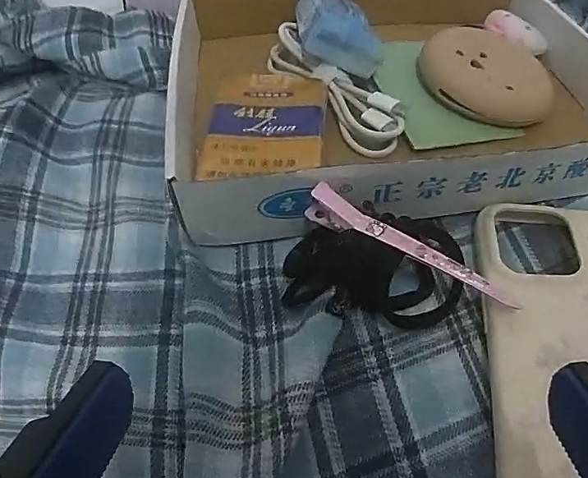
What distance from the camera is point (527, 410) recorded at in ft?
0.475

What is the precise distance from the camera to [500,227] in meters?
0.214

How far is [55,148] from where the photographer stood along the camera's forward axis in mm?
253

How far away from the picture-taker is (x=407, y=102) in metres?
0.258

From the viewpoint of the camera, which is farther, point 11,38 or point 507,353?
point 11,38

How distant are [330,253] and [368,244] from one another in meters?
0.015

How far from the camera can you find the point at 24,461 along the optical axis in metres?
0.073

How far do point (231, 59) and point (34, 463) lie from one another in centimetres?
27.4

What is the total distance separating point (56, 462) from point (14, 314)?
0.142 meters

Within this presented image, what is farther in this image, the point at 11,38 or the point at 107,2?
the point at 107,2

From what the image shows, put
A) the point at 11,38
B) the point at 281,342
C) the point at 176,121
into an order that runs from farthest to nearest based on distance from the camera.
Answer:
the point at 11,38
the point at 176,121
the point at 281,342

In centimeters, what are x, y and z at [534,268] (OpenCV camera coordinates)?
(10.2, 1.4, 19.8)

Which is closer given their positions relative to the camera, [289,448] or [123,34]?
[289,448]

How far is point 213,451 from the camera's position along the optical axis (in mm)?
145

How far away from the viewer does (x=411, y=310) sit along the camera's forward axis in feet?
0.625

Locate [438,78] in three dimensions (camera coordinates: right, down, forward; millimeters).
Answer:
(77, -86, 253)

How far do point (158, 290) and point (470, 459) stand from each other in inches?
5.36

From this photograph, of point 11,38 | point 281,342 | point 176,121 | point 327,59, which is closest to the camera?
point 281,342

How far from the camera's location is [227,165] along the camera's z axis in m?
0.213

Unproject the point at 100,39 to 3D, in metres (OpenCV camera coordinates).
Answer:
(-0.126, -0.125, 0.289)

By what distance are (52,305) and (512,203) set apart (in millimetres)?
205

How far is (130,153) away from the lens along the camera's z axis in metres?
0.255

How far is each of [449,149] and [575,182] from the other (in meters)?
0.066
